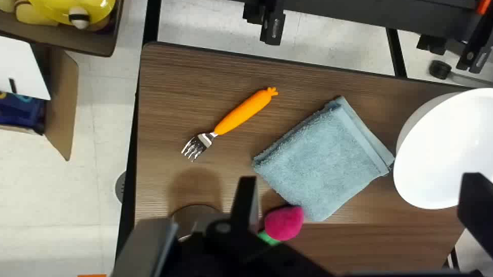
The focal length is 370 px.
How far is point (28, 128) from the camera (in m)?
0.981
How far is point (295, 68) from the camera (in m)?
0.492
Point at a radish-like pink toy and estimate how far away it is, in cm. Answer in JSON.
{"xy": [283, 223], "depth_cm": 59.7}
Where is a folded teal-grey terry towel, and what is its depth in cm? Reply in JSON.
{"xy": [324, 161], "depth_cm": 56.7}
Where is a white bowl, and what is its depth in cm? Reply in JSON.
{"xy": [458, 150], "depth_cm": 61.1}
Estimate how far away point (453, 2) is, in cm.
45.1
